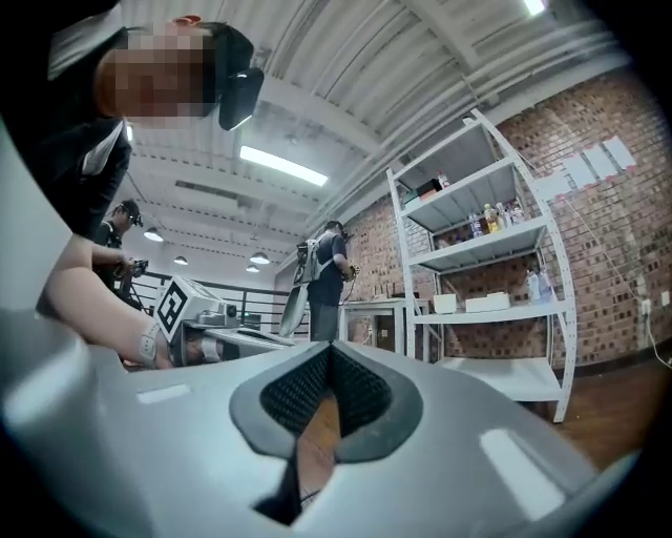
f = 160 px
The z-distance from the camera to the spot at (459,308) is 116 centimetres.
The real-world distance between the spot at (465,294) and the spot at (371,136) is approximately 194 centimetres.
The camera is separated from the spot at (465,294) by 113 centimetres.
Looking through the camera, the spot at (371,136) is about 154 centimetres away.
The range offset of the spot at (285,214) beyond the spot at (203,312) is 308 centimetres.
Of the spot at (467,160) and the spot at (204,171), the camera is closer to the spot at (467,160).
